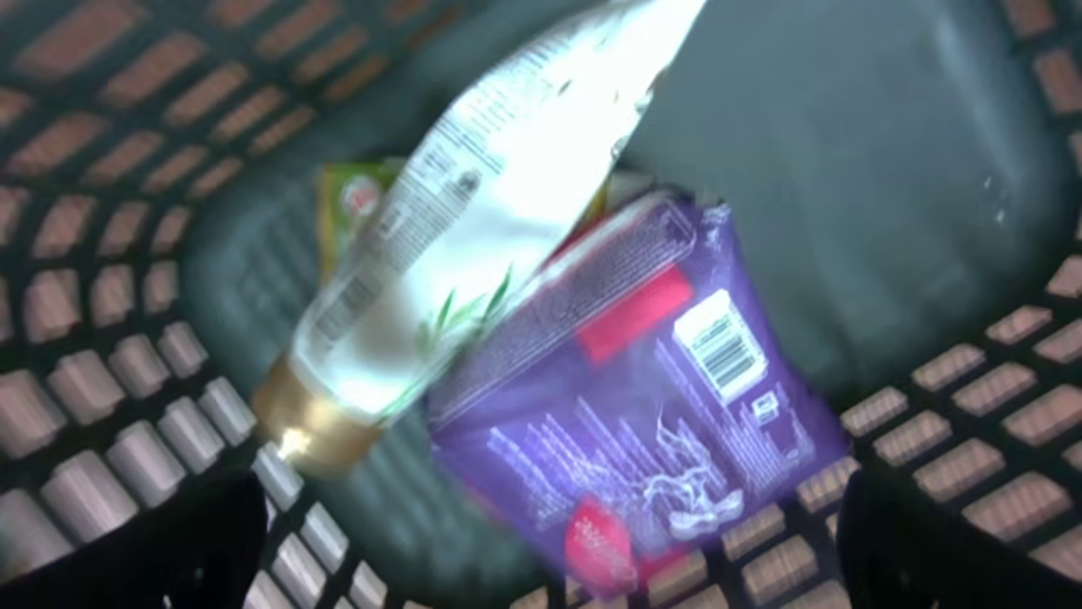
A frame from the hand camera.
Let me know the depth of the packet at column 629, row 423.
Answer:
The camera is 18.3 centimetres from the packet at column 629, row 423.
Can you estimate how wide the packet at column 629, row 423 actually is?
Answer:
Approximately 11.6 centimetres.
